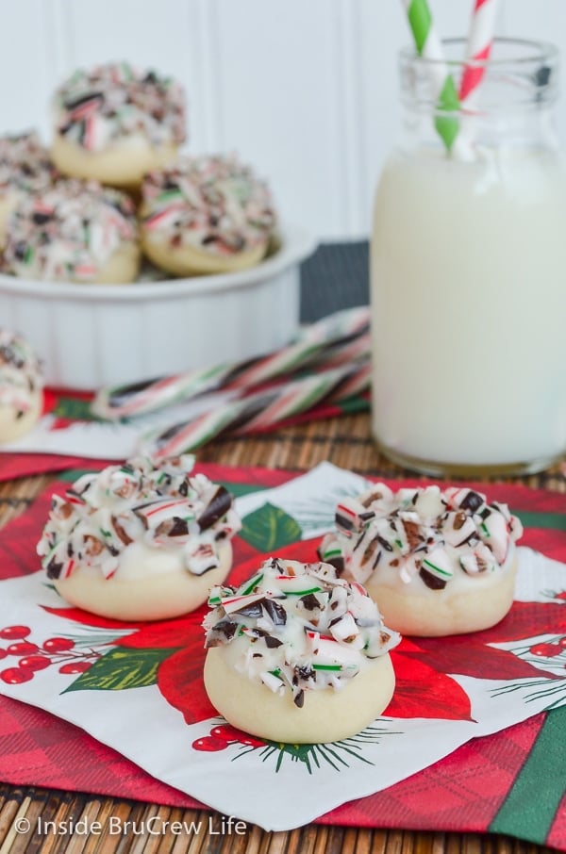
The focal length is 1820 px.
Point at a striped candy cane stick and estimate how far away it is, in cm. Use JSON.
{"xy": [234, 372], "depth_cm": 53.4}
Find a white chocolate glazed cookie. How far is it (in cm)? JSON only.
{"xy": [428, 557], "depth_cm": 39.2}
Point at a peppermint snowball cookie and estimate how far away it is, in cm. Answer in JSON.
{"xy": [140, 539], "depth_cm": 40.6}
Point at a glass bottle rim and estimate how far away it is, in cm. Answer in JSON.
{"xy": [493, 60], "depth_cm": 43.4}
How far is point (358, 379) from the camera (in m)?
0.535
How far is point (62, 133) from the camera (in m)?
0.542
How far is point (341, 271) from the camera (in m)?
0.651
